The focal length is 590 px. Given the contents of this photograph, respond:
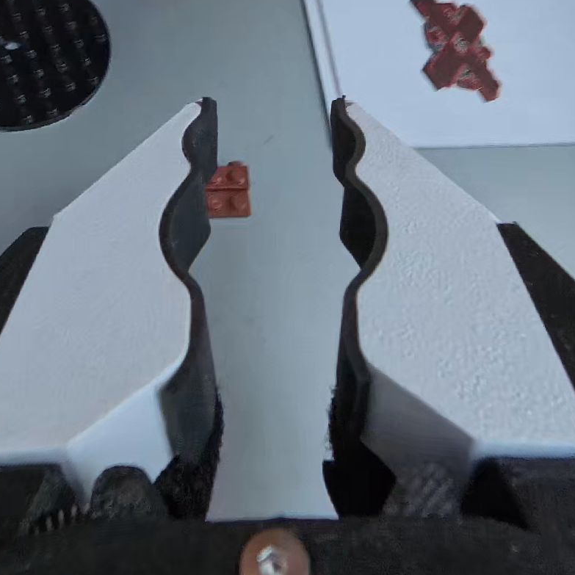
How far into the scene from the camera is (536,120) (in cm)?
23.2

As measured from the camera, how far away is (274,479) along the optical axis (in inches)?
7.06

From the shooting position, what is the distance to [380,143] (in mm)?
111

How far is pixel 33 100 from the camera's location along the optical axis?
0.603 feet

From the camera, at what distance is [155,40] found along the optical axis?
0.200 meters

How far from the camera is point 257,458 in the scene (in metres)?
0.179

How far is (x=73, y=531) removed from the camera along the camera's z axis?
5.9cm

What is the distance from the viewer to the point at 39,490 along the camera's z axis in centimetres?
6.6

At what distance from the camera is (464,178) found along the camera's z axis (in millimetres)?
217
